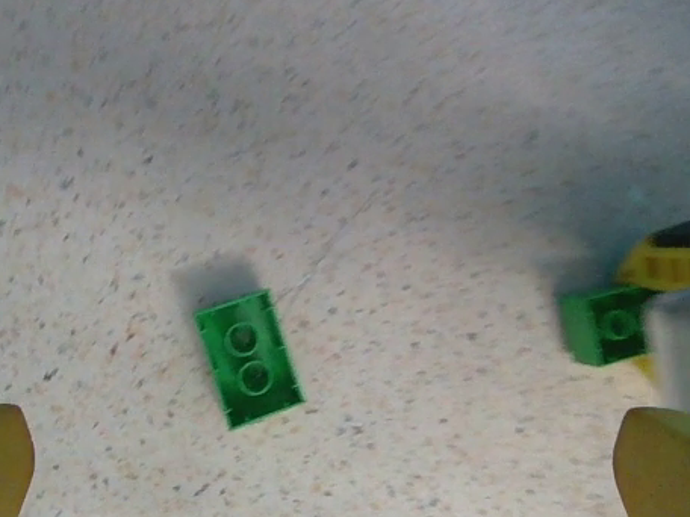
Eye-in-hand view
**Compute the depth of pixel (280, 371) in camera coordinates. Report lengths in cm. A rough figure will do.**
About 24 cm.

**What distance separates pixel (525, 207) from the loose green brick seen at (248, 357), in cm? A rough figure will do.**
Straight line: 15 cm.

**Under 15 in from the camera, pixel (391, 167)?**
Yes.

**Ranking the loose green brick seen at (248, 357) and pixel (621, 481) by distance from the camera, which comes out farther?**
The loose green brick seen at (248, 357), by depth.

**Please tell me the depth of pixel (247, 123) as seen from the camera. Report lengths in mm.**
Depth: 263 mm.

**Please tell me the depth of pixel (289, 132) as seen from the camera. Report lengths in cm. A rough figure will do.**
Somewhere near 27 cm.

